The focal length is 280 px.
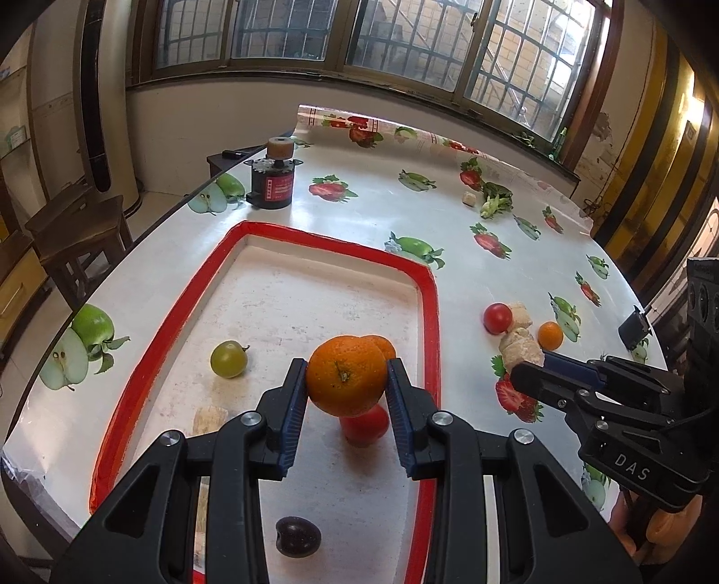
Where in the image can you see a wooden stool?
(76,234)

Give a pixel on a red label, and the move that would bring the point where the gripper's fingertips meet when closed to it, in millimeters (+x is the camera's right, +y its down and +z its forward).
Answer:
(271, 183), offset (-92, -173, 187)

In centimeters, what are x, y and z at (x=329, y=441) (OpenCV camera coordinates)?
(-1.1, 10.1, 17.2)

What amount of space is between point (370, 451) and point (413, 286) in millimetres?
175

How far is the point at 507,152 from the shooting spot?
107.4 centimetres

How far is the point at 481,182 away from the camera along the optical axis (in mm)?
563

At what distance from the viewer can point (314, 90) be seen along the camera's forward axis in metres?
1.063

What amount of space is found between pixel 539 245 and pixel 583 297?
141 mm

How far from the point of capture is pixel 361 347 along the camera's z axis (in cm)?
11.1

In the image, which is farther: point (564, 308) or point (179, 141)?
point (179, 141)

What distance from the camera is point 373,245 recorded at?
33.1 cm

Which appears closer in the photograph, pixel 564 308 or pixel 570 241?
pixel 564 308

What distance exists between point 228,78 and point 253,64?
16.2cm

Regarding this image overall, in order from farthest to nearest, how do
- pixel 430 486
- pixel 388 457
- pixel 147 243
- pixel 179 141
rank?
pixel 179 141, pixel 147 243, pixel 388 457, pixel 430 486

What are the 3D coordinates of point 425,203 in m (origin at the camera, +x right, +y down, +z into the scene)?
(0.137, -0.155, 0.441)

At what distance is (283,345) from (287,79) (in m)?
1.383

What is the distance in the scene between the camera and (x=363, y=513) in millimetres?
140

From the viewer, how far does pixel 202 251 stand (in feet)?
0.879

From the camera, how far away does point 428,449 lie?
2.81 inches
